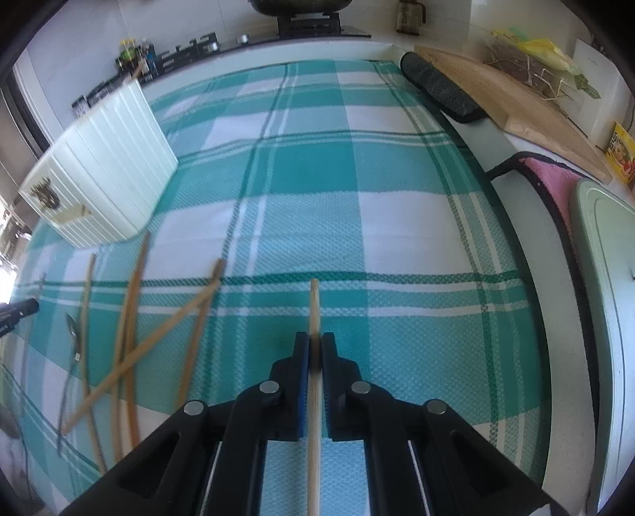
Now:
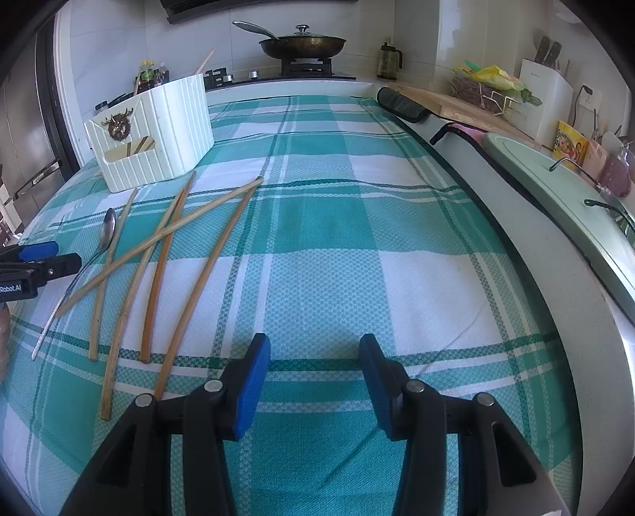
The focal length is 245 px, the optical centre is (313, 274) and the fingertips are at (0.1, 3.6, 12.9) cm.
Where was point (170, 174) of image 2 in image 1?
[121, 237]
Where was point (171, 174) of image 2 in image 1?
[122, 236]
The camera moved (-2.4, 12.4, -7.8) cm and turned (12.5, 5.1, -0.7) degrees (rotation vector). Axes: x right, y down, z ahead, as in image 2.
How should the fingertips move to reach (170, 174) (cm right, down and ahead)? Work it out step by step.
In image 1: (121, 237)
Lens distortion: too large to triangulate
Depth ~ 24.7 cm
Right of the camera ~ -17.8 cm
Down from the camera ~ -12.4 cm
Offset = (right, down, depth) - fingertips = (-17.8, -12.4, 24.7) - (0.1, 3.6, 12.9) = (-17.9, -16.0, 11.8) cm
Between the fingers? no
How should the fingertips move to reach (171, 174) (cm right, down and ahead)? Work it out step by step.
In image 1: (122, 236)
Lens distortion: too large to triangulate
Depth ~ 24.7 cm
Right of the camera ~ -17.6 cm
Down from the camera ~ -12.3 cm
Offset = (right, down, depth) - fingertips = (-17.6, -12.3, 24.7) - (0.1, 3.6, 12.9) = (-17.7, -15.9, 11.8) cm
Between the fingers? no
